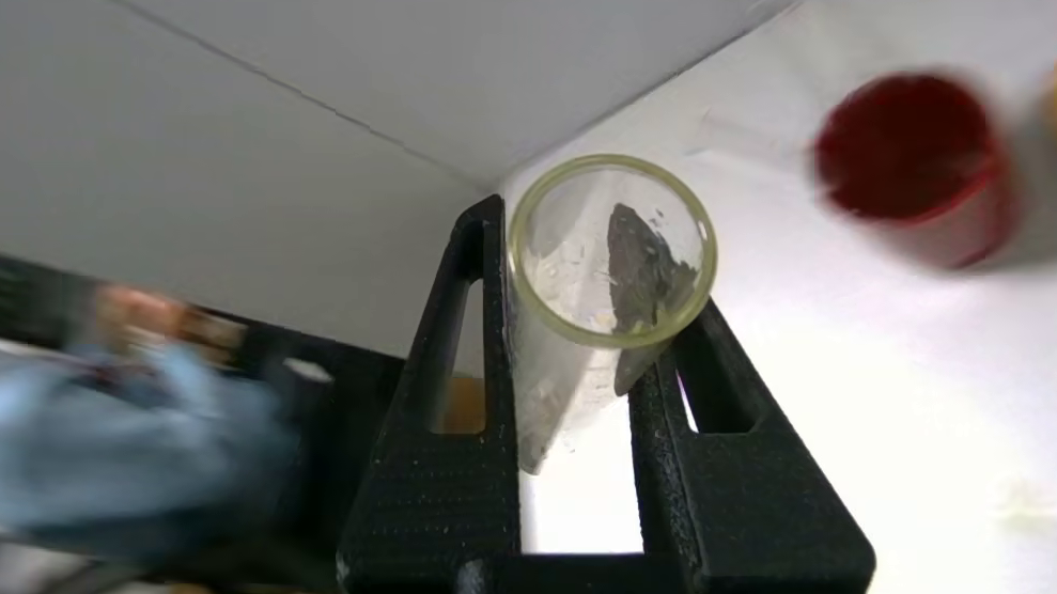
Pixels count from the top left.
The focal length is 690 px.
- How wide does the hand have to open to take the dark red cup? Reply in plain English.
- Something like 4.1 inches.
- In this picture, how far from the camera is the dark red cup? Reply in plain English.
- About 15.0 inches from the camera.
